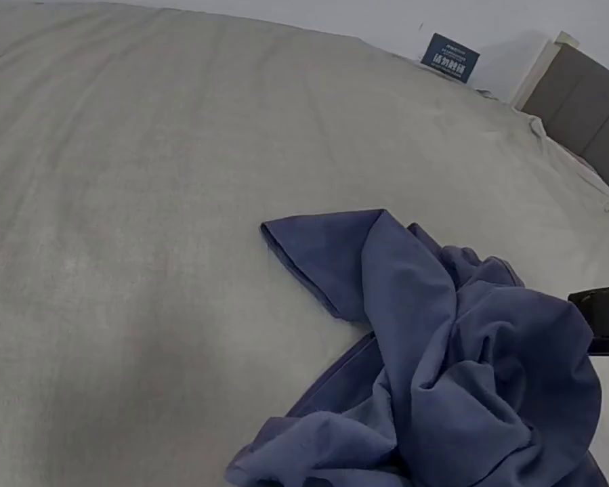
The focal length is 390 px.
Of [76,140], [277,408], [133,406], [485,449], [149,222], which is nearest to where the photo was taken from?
[485,449]

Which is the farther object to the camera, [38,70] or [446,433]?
[38,70]

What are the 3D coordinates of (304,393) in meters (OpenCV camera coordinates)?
(0.000, 0.089, 0.216)

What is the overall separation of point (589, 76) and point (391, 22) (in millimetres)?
584

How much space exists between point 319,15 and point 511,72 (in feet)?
2.18

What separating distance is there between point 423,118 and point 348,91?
0.452ft

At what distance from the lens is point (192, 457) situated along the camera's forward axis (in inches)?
6.62

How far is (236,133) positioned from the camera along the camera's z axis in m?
0.40

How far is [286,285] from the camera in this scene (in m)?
0.27

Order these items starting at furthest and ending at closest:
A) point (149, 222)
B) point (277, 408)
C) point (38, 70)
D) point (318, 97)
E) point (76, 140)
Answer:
point (318, 97), point (38, 70), point (76, 140), point (149, 222), point (277, 408)

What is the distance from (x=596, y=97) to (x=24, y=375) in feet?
4.11

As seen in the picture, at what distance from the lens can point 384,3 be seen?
95.4 cm

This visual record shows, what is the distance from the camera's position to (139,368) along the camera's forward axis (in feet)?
0.63

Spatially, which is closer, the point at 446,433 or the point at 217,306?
the point at 446,433

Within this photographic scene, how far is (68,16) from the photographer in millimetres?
619

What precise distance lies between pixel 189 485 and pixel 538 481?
0.17 meters

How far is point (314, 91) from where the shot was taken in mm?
556

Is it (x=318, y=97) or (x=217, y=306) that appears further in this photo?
(x=318, y=97)

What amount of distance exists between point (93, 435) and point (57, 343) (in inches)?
2.36

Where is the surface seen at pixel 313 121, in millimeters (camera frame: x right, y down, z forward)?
(12, -155, 474)

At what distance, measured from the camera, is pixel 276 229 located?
0.29 metres

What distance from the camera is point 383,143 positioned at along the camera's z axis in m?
0.49

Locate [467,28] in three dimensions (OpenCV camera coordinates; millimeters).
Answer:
(489, -680, 1013)
